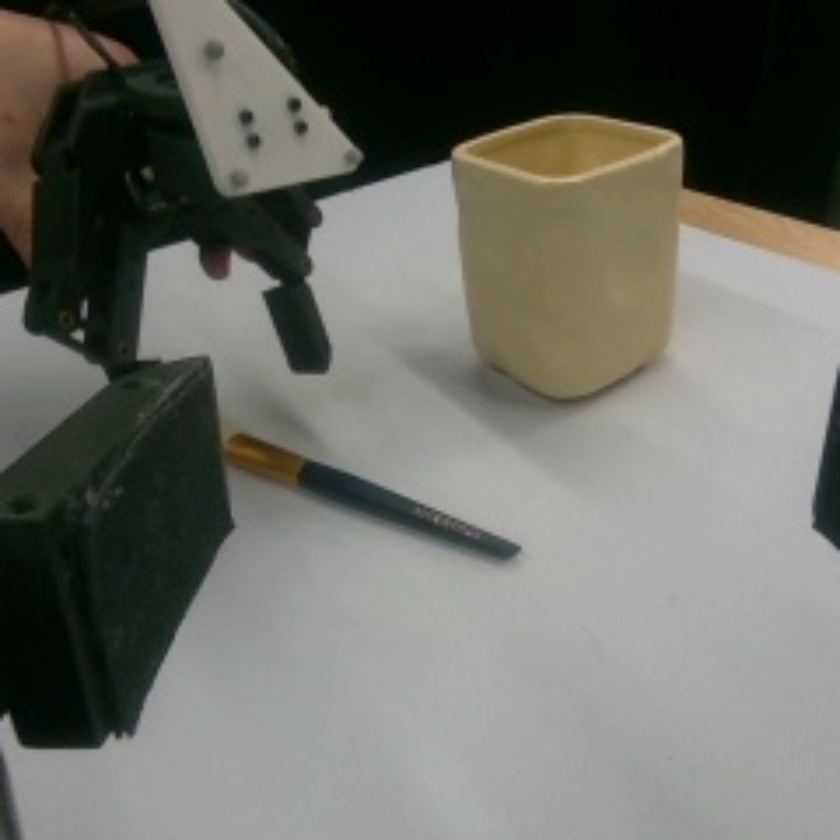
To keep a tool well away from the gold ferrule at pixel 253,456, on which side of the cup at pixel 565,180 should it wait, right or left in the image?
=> right
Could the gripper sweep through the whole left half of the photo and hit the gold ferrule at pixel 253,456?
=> yes
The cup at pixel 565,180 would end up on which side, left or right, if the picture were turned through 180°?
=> left
